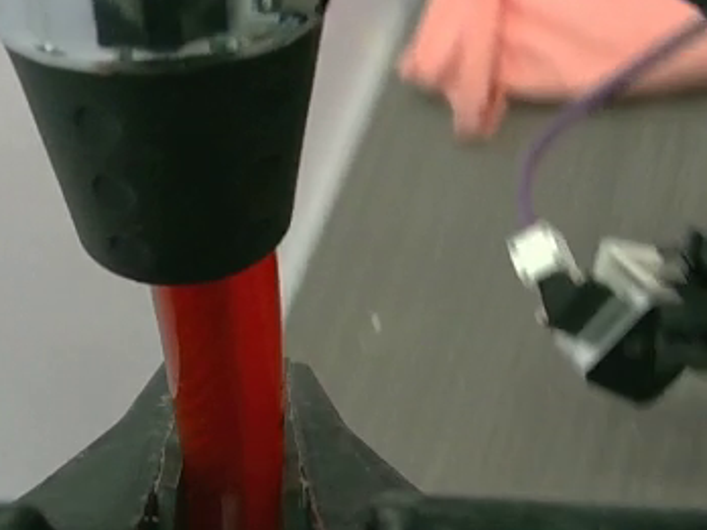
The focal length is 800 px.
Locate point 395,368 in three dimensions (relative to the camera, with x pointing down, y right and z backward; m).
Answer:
(0.077, 0.029, -0.602)

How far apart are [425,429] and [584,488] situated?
119mm

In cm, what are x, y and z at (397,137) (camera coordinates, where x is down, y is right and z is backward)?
(-11.5, 3.7, -73.3)

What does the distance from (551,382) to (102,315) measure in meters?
0.334

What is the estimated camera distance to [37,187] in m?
0.568

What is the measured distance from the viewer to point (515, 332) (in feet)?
1.818

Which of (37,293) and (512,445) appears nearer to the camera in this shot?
(512,445)

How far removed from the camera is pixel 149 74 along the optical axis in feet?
0.187

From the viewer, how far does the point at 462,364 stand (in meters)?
0.567

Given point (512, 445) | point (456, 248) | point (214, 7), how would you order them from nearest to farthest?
point (214, 7) → point (512, 445) → point (456, 248)

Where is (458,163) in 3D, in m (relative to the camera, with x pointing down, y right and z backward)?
(-0.082, 0.083, -0.669)

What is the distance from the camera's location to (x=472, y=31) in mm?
649

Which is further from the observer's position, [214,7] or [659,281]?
[659,281]

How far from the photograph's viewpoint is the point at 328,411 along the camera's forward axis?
4.50 inches

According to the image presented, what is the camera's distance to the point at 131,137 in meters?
0.061

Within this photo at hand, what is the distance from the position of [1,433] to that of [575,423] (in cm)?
39.3

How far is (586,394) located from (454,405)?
0.090 m

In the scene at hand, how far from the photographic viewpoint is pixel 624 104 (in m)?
0.596

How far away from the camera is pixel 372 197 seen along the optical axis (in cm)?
71.1

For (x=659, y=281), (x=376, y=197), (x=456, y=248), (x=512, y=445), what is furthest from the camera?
(x=376, y=197)

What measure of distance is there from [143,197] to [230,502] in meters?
0.043

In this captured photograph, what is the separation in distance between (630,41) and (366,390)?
308mm
